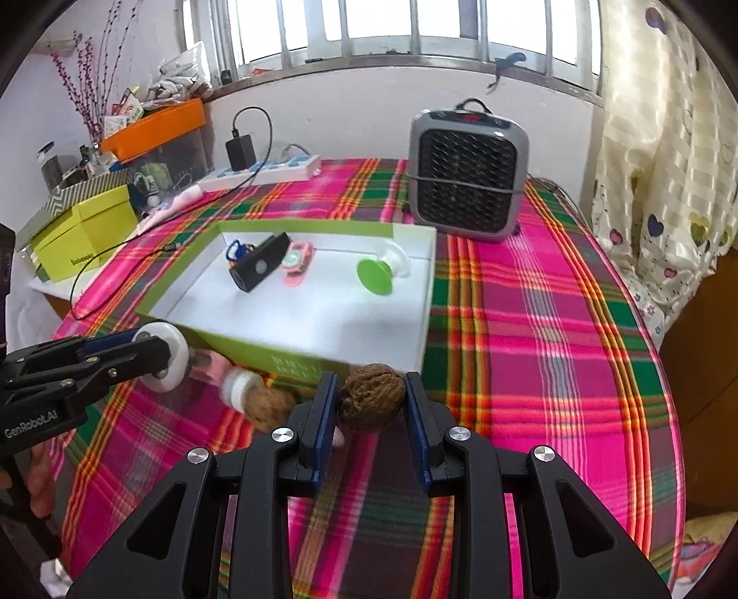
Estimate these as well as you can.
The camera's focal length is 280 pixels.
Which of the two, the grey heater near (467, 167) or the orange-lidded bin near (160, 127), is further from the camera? The orange-lidded bin.
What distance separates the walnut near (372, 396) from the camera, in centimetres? 9.9 cm.
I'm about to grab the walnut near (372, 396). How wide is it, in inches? 0.9 in.
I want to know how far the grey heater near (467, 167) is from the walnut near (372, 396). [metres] 0.222 m.
